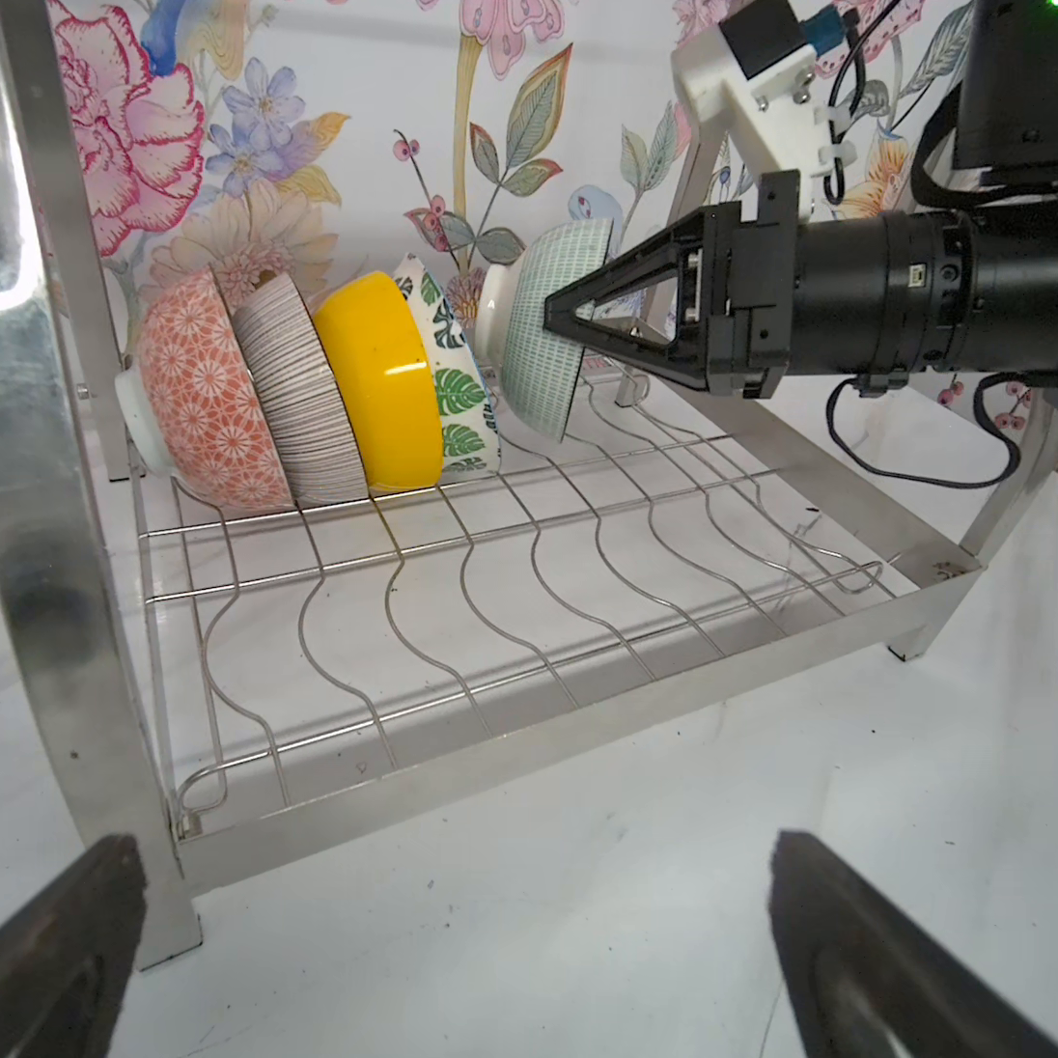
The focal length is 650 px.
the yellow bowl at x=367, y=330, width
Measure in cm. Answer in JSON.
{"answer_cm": 4.2}
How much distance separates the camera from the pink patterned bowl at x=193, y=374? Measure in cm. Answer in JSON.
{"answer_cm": 26.6}
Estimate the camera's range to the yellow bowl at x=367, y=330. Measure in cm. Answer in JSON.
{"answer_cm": 30.0}
